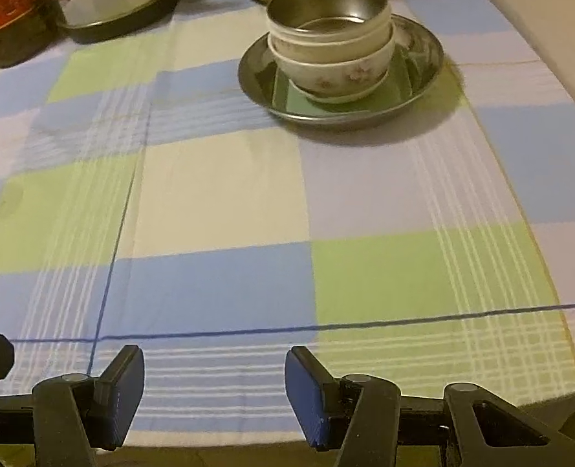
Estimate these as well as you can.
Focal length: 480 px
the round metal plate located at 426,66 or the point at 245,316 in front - The point at 245,316
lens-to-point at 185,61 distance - 59.6 cm
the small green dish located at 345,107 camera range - 46.3 cm
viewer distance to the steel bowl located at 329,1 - 44.8 cm
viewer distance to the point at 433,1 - 59.0 cm
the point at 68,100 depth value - 59.9 cm
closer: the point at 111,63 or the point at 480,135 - The point at 480,135
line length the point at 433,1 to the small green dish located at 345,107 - 27.5 cm
